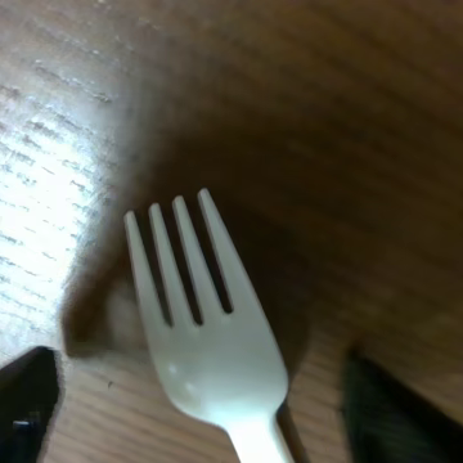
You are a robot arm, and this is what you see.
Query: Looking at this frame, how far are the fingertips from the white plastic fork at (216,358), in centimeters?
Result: About 1.1 centimeters from the white plastic fork at (216,358).
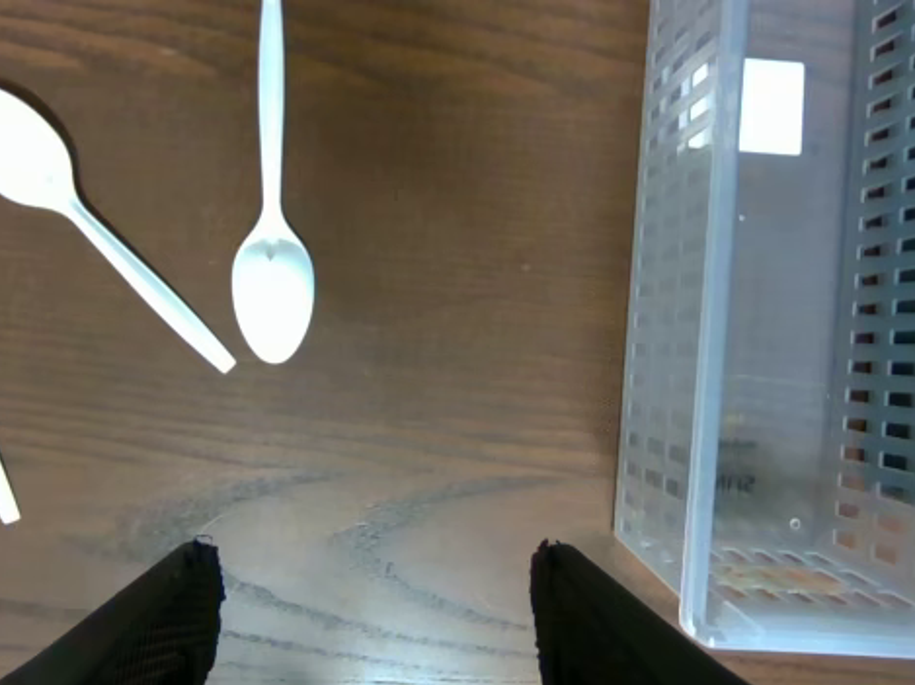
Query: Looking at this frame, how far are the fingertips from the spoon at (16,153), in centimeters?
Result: About 27.4 centimeters from the spoon at (16,153).
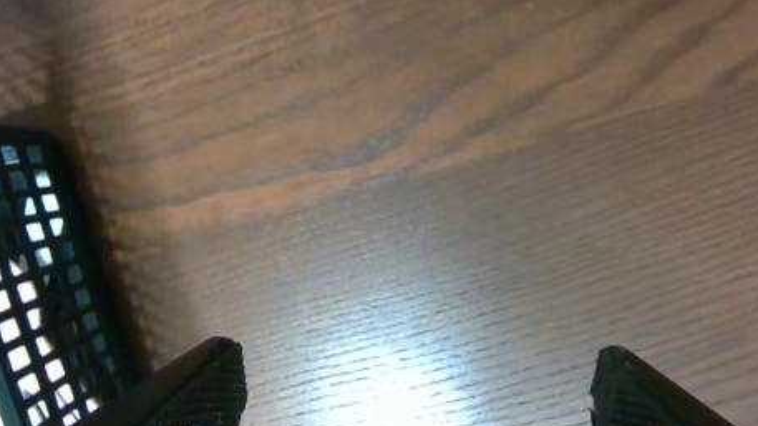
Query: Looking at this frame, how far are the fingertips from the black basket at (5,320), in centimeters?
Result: About 20.5 centimeters from the black basket at (5,320).
